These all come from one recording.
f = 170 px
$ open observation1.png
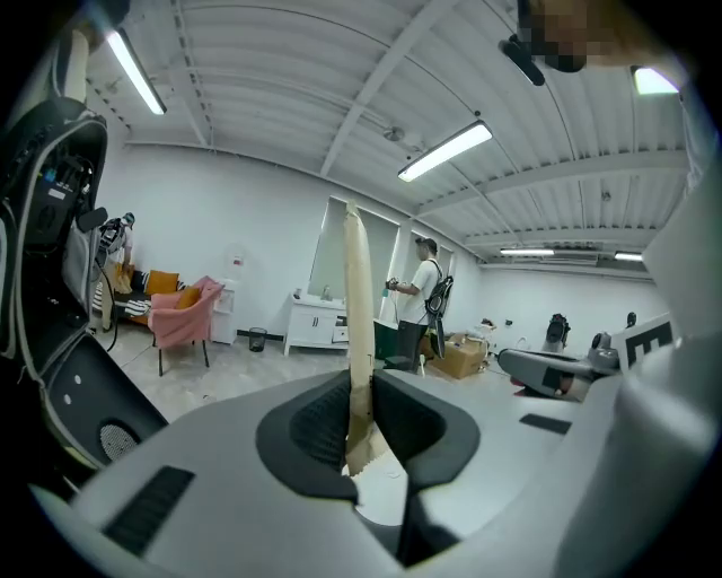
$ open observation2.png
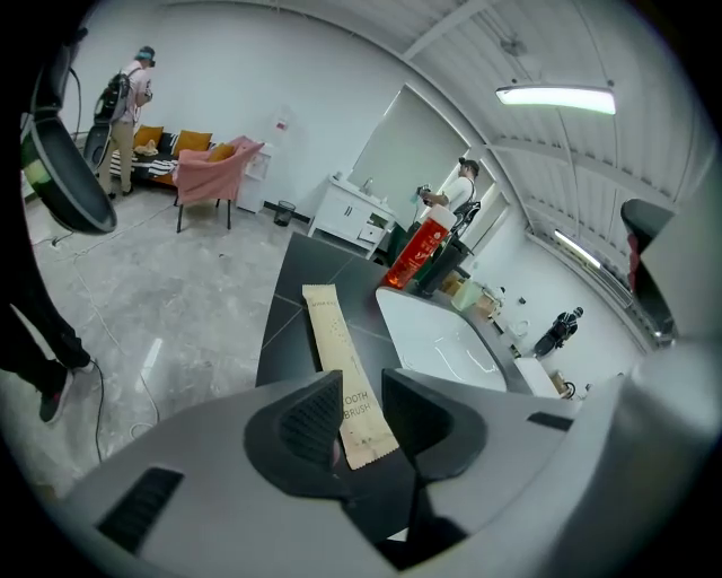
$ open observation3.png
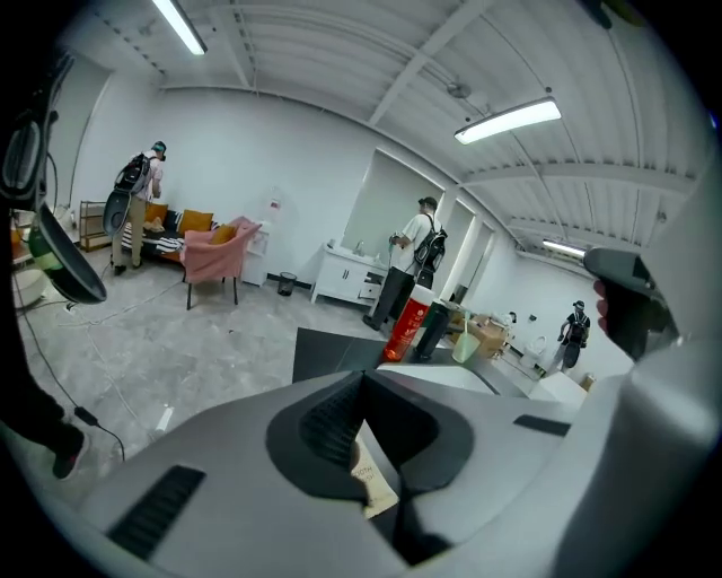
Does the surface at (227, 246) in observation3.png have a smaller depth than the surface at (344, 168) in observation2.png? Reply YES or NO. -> YES.
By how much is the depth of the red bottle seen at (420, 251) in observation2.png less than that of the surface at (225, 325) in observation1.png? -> 1.46 m.
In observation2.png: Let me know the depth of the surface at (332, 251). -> ~0.39 m.
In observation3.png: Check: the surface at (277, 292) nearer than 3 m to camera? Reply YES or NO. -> YES.
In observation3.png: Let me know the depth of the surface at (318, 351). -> ~0.38 m.
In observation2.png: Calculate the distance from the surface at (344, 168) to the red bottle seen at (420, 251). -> ~2.38 m.
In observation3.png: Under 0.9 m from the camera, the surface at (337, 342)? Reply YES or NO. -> YES.
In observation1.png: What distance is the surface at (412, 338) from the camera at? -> ~1.72 m.
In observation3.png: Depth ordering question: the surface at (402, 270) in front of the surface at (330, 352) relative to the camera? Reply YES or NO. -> NO.
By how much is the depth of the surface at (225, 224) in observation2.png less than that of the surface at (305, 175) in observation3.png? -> 0.68 m.
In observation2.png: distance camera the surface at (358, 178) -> ~2.26 m.
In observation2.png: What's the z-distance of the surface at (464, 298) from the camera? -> ~0.53 m.
